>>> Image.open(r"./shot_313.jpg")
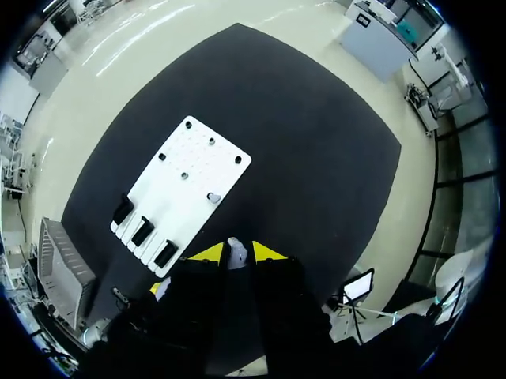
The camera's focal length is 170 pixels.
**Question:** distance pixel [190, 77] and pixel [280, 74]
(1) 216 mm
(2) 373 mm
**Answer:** 1

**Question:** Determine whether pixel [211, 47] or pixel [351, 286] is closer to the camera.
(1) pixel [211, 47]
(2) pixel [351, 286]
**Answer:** 1

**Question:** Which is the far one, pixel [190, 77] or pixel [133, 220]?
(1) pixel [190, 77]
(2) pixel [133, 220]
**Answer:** 1

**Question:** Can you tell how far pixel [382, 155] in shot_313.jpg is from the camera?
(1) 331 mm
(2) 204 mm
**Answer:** 1

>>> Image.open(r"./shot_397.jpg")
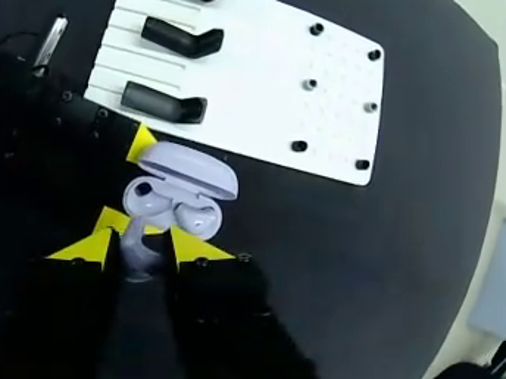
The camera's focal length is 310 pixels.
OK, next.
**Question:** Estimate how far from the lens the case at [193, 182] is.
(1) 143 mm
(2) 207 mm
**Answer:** 1

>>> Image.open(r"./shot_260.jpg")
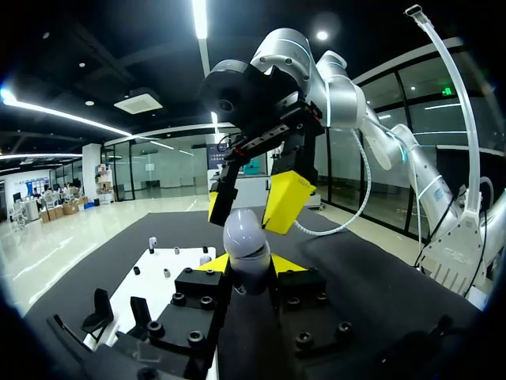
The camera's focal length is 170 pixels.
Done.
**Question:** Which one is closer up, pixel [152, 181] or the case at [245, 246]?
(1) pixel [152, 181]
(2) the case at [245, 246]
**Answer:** 2

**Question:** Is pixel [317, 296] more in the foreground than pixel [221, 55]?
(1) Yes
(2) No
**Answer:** 1

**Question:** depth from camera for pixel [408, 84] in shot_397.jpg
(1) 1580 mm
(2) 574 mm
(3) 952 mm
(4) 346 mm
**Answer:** 4

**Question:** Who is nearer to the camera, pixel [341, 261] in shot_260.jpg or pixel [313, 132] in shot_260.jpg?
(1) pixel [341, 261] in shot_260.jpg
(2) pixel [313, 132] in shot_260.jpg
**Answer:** 2

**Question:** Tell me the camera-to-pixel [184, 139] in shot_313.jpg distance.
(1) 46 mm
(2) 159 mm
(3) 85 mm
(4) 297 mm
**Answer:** 4

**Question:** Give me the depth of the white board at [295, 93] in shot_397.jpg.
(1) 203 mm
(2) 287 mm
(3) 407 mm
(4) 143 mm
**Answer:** 2

